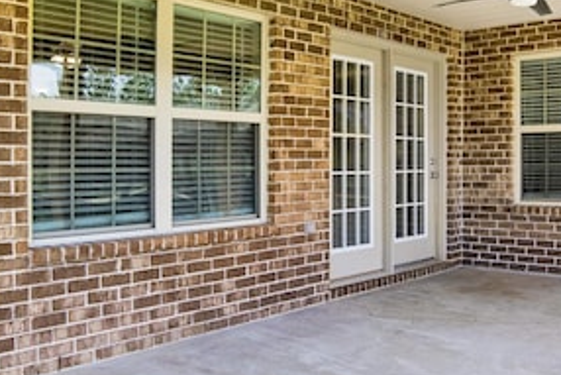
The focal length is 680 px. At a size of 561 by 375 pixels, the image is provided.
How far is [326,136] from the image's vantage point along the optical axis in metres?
5.89

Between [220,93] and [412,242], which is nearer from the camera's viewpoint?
[220,93]

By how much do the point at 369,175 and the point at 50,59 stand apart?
3.34m

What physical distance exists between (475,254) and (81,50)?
496 cm

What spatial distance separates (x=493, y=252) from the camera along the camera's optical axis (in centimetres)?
740

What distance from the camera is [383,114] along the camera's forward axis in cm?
667

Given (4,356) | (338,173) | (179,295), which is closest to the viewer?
(4,356)

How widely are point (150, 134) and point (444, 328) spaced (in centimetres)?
250

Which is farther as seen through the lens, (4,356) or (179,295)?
(179,295)

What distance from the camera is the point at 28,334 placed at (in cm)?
408

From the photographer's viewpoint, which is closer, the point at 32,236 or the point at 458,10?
the point at 32,236

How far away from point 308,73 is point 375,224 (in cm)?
176

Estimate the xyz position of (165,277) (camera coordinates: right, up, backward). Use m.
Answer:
(-0.76, -0.60, -4.73)

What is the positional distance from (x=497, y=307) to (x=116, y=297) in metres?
3.03

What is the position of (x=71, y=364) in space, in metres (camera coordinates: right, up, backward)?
(-1.23, -1.05, -4.28)

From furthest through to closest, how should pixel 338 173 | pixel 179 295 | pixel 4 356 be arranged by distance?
pixel 338 173
pixel 179 295
pixel 4 356

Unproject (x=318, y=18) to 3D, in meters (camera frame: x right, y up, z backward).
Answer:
(0.34, 1.45, -5.79)

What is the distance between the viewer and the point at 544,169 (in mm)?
7110

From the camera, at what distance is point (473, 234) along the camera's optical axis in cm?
754

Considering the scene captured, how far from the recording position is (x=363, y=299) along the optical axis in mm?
5988

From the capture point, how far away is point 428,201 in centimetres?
733

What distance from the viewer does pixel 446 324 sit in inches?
197

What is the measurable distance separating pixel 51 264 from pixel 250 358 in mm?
1312
